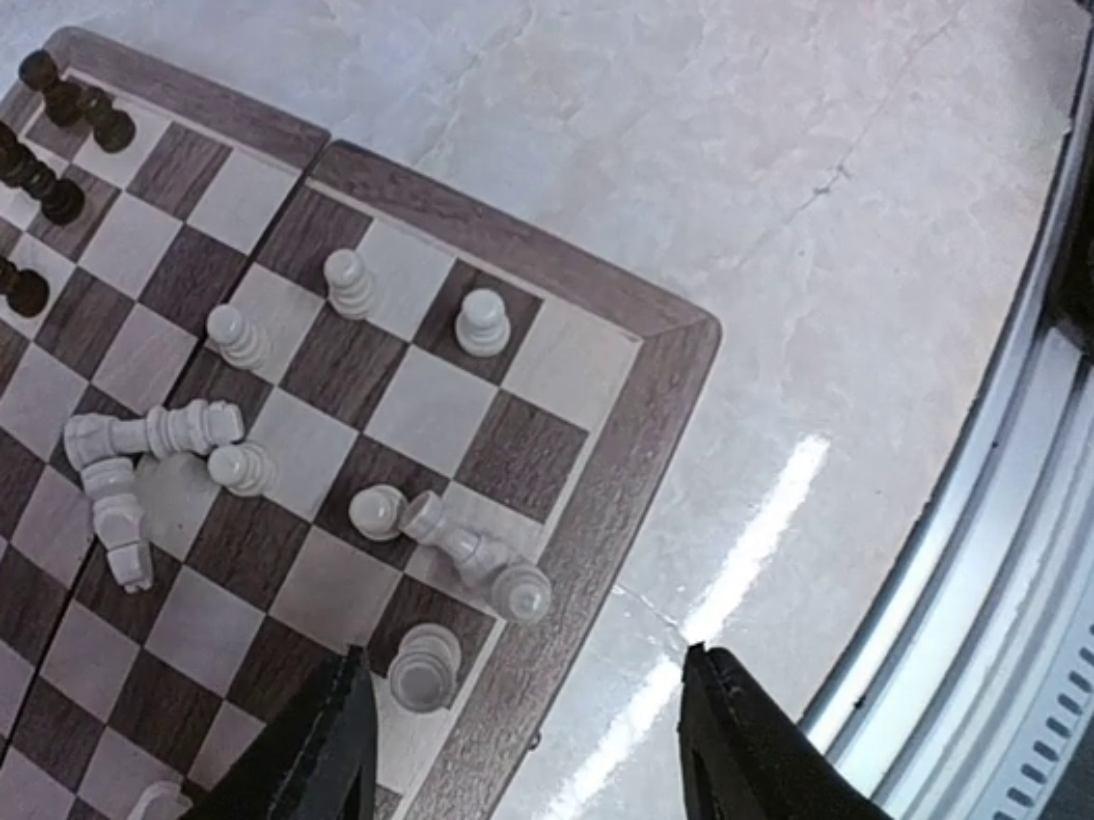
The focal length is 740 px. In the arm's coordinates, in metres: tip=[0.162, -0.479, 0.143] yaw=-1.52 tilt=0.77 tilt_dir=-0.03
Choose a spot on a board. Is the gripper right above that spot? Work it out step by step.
Board: at (607, 449)
Spot straight below the gripper: (498, 620)
Error right in the image ≈ 0.033 m
Error up in the image ≈ 0.048 m
Image right, in the arm's axes = (cos(yaw), sin(yaw)) = (cos(-1.52), sin(-1.52)) = (0.051, -0.999)
Image up, in the arm's axes = (-sin(yaw), cos(yaw)) = (0.999, 0.051)
Move = error right · image right + error up · image up = 0.033 · (0.051, -0.999) + 0.048 · (0.999, 0.051) = (0.050, -0.031) m
Goal = tip + move = (0.162, -0.479) + (0.050, -0.031) = (0.212, -0.510) m
Length of the move = √(0.050² + (-0.031)²) = 0.059 m
Lined up (within 0.02 m)? 0.059 ≥ 0.02, so no
